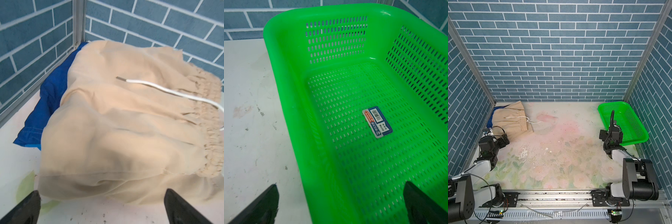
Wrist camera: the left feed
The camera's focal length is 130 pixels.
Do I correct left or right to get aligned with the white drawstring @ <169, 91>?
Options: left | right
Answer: right
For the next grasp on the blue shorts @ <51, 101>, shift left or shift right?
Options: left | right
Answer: left
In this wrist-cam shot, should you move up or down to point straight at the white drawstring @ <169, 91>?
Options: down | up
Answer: up
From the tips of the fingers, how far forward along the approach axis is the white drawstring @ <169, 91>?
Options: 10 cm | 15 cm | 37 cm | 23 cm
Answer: 15 cm
